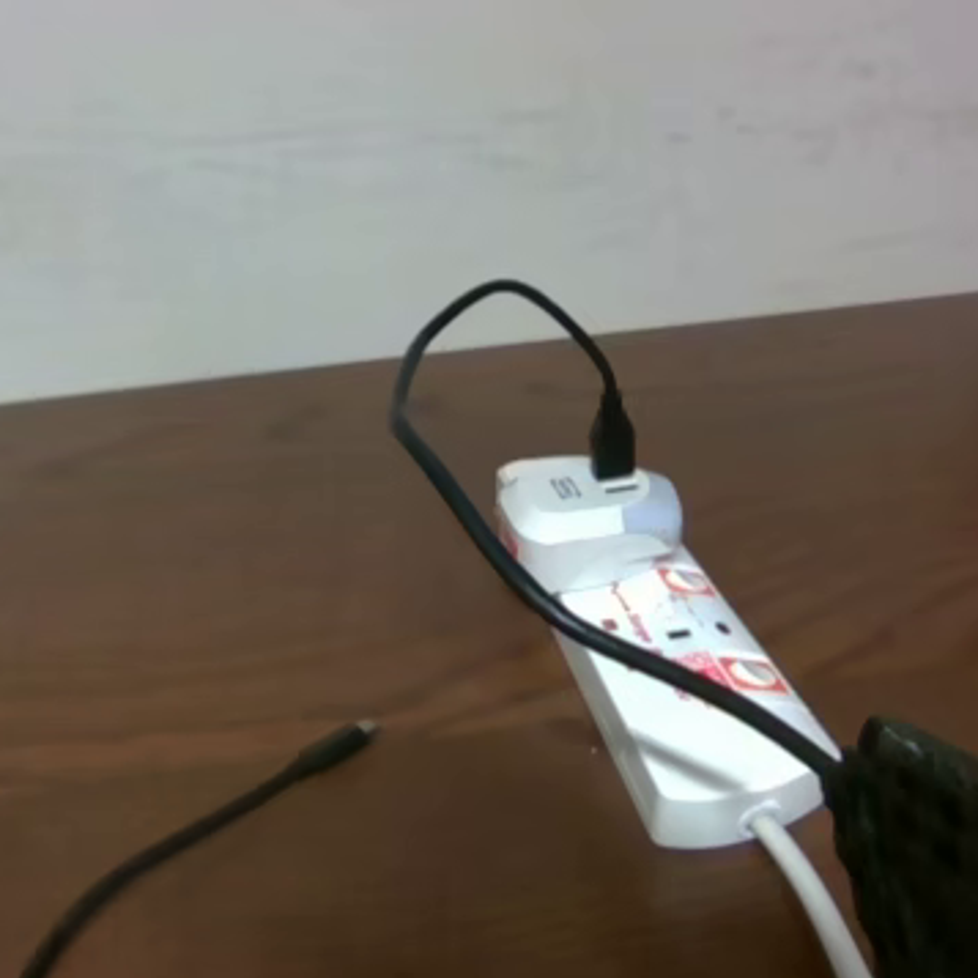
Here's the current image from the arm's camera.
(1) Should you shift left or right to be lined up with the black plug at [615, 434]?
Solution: Right
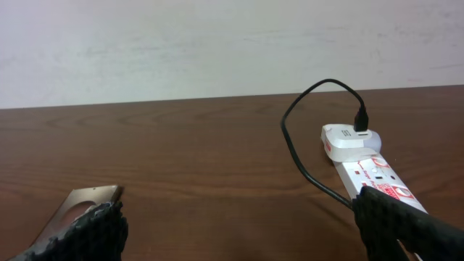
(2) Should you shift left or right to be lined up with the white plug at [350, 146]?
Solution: Right
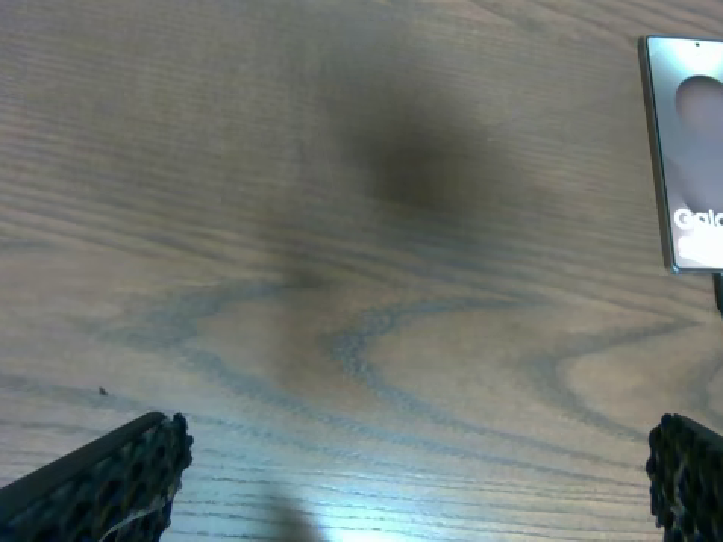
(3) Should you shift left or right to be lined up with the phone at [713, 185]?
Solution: Right
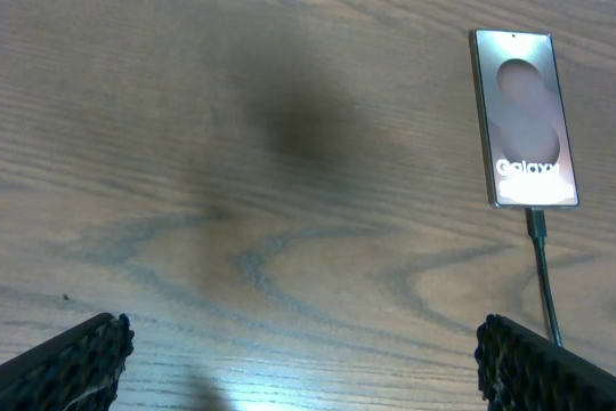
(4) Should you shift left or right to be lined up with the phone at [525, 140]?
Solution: Right
